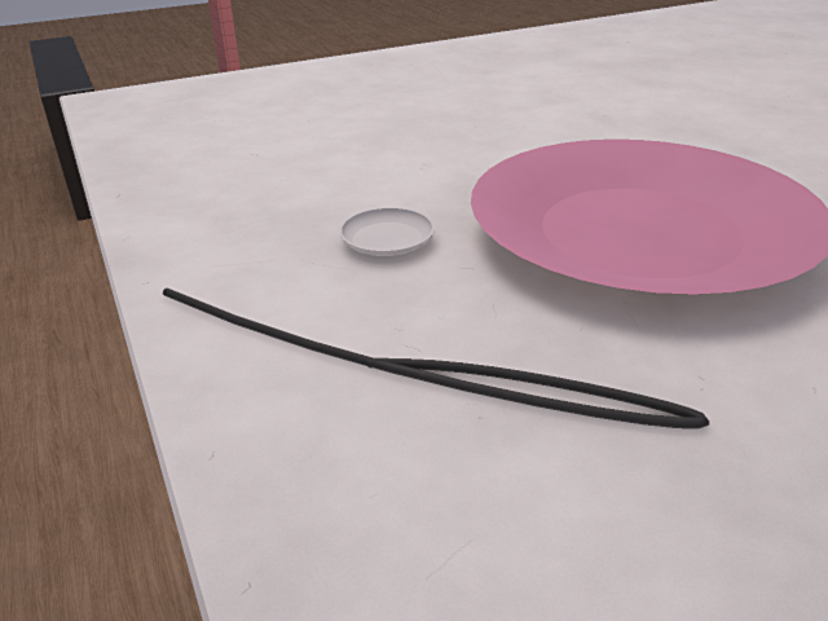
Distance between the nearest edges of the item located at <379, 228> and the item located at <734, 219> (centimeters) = 2.5
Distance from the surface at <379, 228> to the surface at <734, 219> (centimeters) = 21.2
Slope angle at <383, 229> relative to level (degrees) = 0
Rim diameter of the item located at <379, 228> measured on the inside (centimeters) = 5.3
